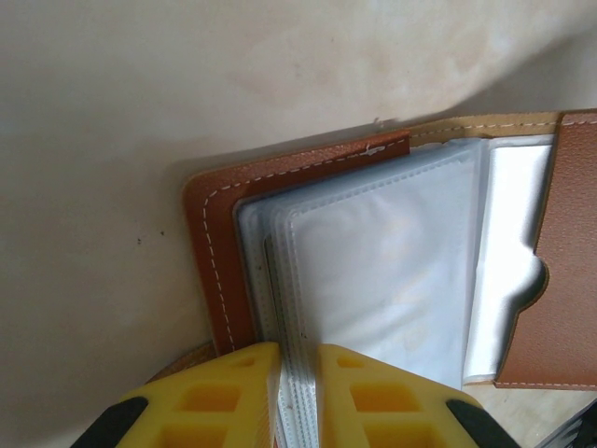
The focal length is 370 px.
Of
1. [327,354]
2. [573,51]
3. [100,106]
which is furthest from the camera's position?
[573,51]

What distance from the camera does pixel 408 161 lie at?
0.09 meters

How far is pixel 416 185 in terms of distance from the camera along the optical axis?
0.281 ft

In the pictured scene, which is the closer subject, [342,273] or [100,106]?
[100,106]

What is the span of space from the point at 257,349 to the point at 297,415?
30mm

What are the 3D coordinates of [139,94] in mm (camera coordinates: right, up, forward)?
(-27, 23, 64)

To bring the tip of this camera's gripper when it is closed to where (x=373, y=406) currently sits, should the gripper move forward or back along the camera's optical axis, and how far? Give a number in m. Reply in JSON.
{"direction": "back", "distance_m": 0.023}

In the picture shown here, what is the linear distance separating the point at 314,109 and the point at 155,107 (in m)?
0.03

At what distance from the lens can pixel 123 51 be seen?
6.1 cm

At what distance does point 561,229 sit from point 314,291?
78 mm

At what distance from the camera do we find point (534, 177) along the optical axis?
10.1 cm

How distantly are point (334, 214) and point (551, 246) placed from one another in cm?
7.6

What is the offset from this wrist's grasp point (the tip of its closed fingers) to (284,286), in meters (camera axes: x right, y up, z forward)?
(-0.002, 0.021, -0.013)

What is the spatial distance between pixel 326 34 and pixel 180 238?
53 millimetres

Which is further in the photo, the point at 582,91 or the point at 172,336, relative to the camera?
the point at 582,91

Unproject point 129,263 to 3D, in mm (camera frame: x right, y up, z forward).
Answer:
(-33, -7, 74)

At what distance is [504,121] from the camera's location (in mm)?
96

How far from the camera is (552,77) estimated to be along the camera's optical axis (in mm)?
115

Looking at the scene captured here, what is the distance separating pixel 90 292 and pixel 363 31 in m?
0.08

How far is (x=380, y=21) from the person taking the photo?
81 millimetres

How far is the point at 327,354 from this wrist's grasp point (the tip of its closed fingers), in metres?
0.01

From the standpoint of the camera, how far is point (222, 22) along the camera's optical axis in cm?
6.6

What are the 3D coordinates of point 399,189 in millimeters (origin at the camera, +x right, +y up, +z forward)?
(25, 9, 84)

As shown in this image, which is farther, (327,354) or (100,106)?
(327,354)

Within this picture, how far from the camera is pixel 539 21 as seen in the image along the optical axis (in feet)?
0.34

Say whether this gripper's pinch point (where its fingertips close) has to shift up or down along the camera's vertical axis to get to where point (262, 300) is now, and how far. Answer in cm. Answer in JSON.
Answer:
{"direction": "up", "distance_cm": 1.8}

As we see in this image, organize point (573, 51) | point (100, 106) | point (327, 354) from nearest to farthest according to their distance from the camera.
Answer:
point (100, 106), point (327, 354), point (573, 51)
